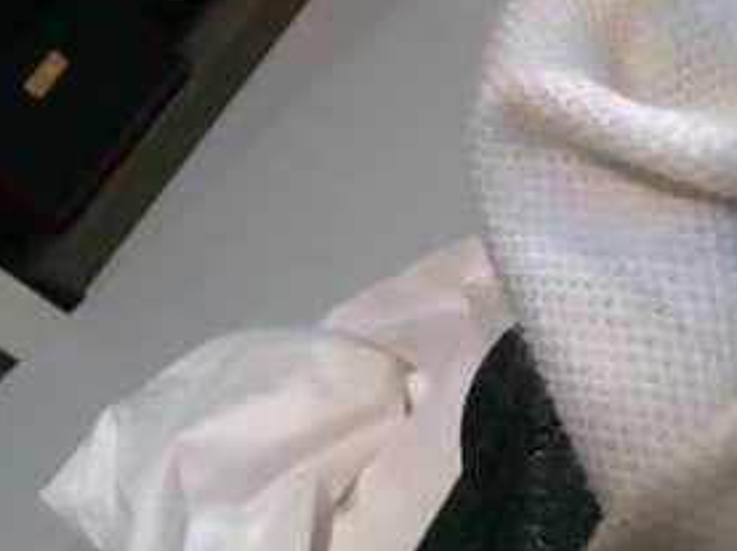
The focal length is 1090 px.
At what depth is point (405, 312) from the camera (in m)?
0.39

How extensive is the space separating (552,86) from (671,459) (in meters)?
0.02

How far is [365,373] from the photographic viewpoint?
14.23 inches

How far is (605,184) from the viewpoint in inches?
2.31

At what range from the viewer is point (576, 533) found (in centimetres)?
6.3

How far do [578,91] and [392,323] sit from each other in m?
0.34

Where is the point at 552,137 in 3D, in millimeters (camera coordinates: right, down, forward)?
(10, -8, 60)

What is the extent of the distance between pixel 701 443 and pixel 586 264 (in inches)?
0.45

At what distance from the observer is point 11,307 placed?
3.730 feet

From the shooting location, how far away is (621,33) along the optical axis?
2.41 inches

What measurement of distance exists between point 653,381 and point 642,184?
0.01 metres

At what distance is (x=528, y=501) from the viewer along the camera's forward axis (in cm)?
6.6

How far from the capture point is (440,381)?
338mm

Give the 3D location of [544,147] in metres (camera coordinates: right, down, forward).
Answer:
(0.010, -0.007, 0.061)

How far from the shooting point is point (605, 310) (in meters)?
0.06

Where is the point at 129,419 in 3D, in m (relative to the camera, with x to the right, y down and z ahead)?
(-0.091, 0.057, 0.445)
